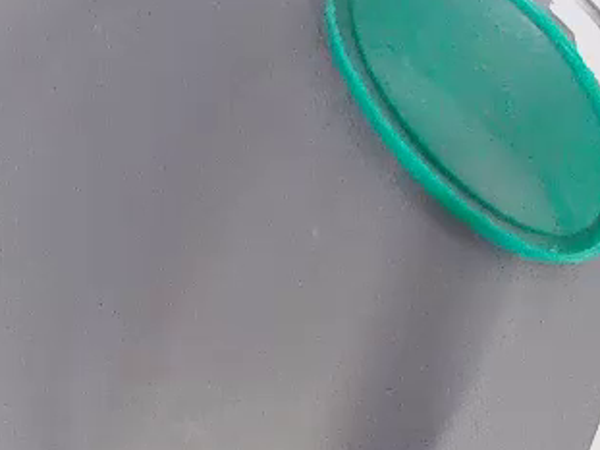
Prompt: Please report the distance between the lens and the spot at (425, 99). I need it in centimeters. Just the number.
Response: 9.5

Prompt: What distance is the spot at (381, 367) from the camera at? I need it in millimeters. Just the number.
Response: 84

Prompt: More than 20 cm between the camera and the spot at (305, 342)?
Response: no

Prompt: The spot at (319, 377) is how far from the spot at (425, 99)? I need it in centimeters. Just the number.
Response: 5.4

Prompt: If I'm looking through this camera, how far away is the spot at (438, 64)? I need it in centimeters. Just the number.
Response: 9.9

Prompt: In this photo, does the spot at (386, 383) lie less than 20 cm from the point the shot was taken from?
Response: yes

